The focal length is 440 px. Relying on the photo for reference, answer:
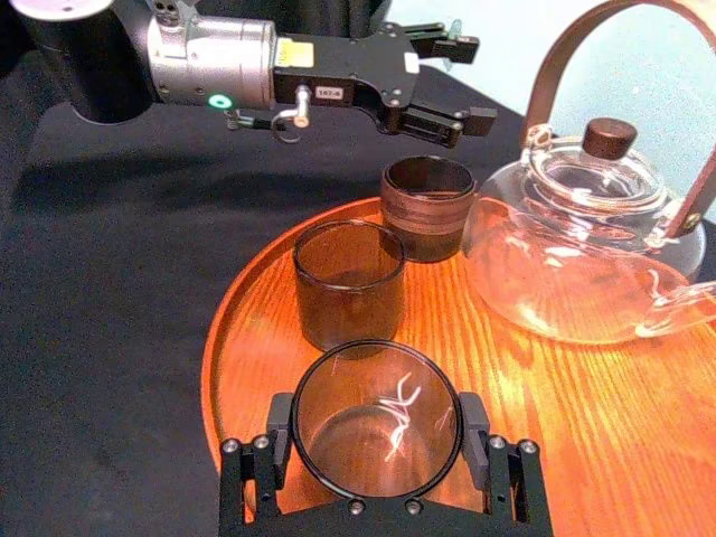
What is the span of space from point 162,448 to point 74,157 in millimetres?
423

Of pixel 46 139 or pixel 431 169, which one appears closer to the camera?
pixel 431 169

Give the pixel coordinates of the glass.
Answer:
(377, 434)

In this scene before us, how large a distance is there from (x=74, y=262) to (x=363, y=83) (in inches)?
10.68

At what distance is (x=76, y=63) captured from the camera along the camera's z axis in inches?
10.72

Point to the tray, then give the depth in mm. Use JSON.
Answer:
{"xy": [627, 425], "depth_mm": 240}

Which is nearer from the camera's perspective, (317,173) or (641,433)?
(641,433)

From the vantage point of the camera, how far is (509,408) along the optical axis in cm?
24.9

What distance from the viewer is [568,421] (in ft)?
0.798

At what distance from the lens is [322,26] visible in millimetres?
912

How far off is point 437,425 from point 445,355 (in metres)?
0.096

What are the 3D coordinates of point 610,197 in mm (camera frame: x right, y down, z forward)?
(142, -44, 249)

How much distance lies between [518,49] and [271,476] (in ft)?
2.079

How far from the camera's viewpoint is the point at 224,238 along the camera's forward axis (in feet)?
1.259

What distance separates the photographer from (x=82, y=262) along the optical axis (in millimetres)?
358

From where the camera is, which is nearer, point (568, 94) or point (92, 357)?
point (92, 357)

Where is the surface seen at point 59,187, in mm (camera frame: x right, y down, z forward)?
(-313, -91, 454)

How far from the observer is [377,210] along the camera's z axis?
1.316 ft

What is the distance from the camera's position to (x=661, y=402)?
25.1cm
